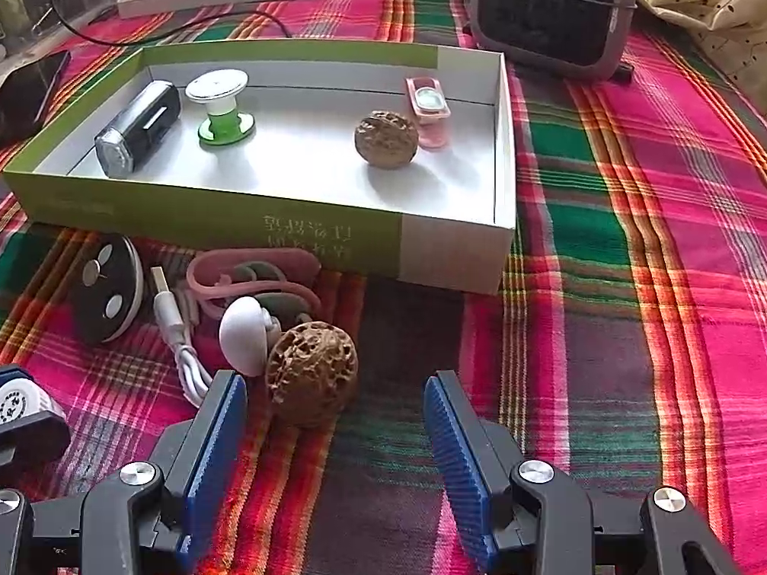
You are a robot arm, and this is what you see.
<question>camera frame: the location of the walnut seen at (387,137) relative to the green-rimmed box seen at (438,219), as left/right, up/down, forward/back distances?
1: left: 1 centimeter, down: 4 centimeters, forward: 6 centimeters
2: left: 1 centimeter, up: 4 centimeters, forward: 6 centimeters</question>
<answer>2</answer>
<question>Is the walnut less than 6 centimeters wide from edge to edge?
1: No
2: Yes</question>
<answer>2</answer>
